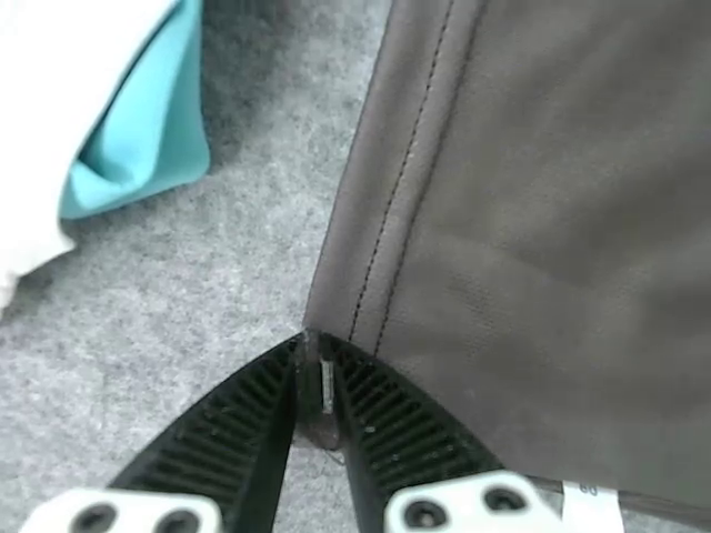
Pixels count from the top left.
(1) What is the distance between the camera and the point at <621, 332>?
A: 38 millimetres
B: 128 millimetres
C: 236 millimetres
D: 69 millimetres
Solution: B
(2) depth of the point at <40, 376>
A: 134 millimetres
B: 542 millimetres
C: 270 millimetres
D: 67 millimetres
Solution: A
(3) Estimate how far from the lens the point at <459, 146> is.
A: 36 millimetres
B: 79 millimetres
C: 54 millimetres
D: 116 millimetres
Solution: D
